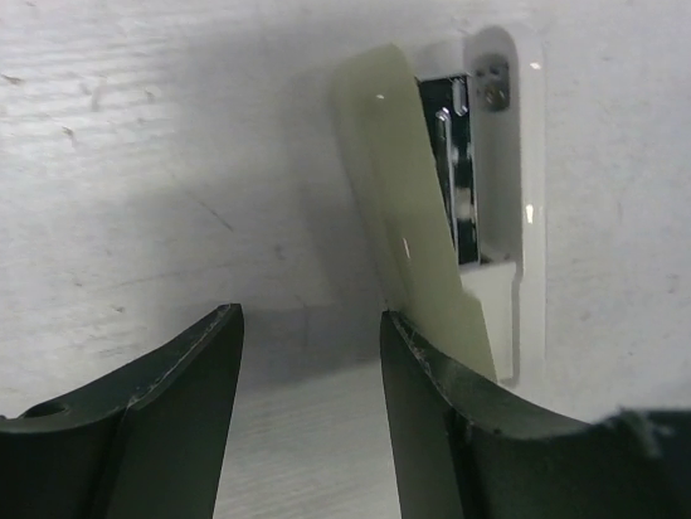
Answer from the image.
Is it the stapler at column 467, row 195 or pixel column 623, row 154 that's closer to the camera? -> The closer one is the stapler at column 467, row 195.
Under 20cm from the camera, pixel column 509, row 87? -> yes
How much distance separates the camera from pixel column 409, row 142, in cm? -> It's about 11.9cm away.
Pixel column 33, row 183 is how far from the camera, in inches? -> About 5.0in.
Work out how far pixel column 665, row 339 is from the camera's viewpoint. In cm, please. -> It's roughly 19.5cm from the lens.
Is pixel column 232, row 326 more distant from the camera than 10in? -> no
